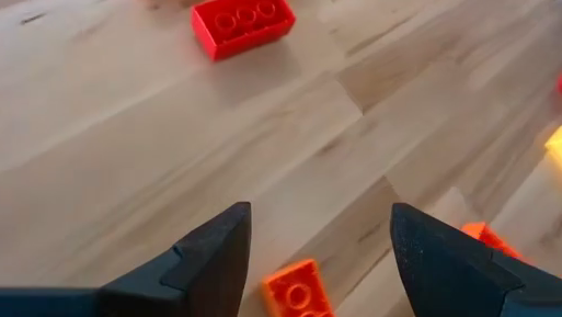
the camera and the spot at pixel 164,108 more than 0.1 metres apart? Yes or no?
Yes.

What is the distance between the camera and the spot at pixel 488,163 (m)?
0.296

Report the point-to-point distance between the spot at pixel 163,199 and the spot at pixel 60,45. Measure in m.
0.113

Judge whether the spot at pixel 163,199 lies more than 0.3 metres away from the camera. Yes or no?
No.

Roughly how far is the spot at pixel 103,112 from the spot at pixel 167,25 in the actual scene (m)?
0.074

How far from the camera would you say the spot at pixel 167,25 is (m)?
0.243

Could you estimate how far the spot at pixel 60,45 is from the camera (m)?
0.220

